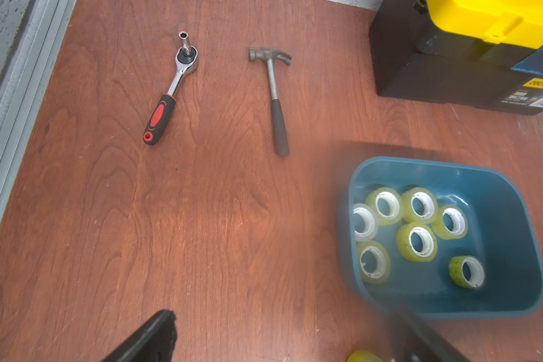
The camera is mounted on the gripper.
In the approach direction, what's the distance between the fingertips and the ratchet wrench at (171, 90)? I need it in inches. Around 10.6 inches
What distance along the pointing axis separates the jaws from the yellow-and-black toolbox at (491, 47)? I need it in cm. Around 25.1 centimeters
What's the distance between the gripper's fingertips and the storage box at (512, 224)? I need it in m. Around 0.366 meters
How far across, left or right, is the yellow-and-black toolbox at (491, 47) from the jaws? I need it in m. Right by 0.249 meters
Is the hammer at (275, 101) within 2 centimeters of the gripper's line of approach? No
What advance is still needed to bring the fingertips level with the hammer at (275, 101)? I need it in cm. Around 28.8 centimeters
